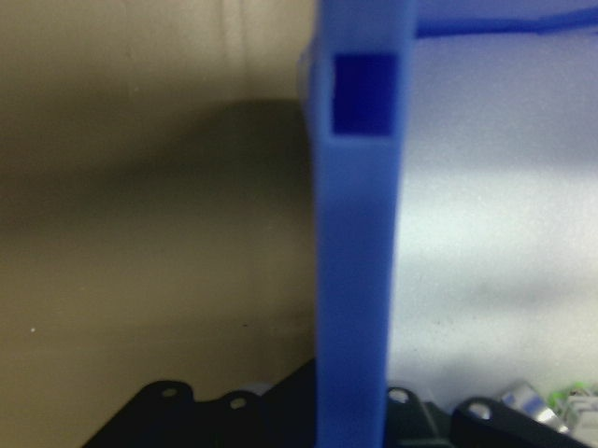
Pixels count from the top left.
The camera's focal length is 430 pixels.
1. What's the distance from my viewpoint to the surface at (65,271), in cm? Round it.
It's roughly 24 cm from the lens.
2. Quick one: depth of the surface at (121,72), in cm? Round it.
It's roughly 22 cm from the lens.
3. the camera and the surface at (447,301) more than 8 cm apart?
Yes
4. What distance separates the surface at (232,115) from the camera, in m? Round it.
It's 0.23 m away.
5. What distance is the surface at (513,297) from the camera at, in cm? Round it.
The surface at (513,297) sits about 19 cm away.
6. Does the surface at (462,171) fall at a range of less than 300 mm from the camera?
Yes
